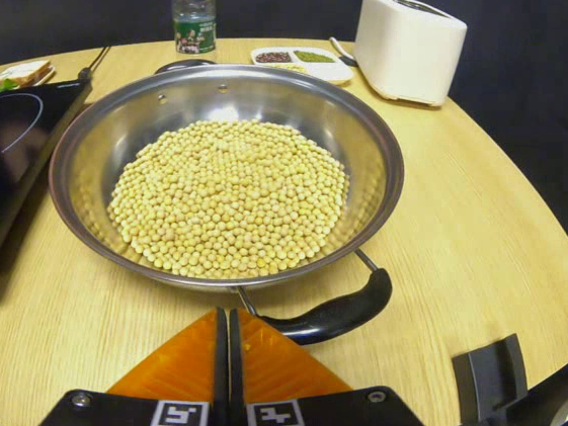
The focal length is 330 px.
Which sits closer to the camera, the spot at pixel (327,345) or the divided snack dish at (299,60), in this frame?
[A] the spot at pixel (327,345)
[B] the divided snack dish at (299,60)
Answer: [A]
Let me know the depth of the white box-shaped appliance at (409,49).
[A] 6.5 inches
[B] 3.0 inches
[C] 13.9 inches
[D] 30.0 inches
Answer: [C]
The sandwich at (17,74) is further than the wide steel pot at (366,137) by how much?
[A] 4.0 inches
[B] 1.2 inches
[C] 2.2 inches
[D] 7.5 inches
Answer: [A]
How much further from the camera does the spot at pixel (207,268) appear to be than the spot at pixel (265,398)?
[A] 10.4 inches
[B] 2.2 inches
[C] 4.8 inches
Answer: [C]
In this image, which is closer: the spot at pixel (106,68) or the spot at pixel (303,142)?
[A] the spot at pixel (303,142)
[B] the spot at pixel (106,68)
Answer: [A]
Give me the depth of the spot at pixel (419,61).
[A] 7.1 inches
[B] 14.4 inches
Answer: [B]
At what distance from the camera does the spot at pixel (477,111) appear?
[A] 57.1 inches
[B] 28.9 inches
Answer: [B]
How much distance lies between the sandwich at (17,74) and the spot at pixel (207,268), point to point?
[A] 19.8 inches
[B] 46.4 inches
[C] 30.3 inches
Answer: [A]
